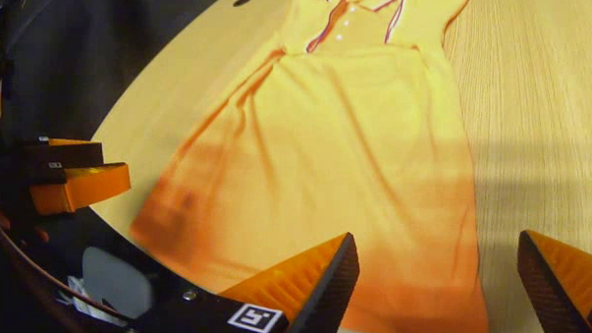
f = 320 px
Query: how about the spot at pixel (441, 3), is it farther than 0.54 m from the camera
Write 1 for yes and 0 for no.
Result: 0
Query: depth of the spot at pixel (521, 47)
Result: Estimated at 0.279 m.
Query: How much depth separates the spot at pixel (530, 168) from the spot at pixel (240, 124)?
Result: Something like 0.178 m.
Query: Let me check the distance from the spot at pixel (240, 124) to the spot at pixel (382, 228).
Result: 0.224 m
Query: Which sits closer to the camera, the spot at pixel (190, 32) or the spot at pixel (516, 293), in this frame?
Result: Closer: the spot at pixel (516, 293)
Query: Quick one: depth of the spot at pixel (382, 228)?
Result: Close to 0.242 m.
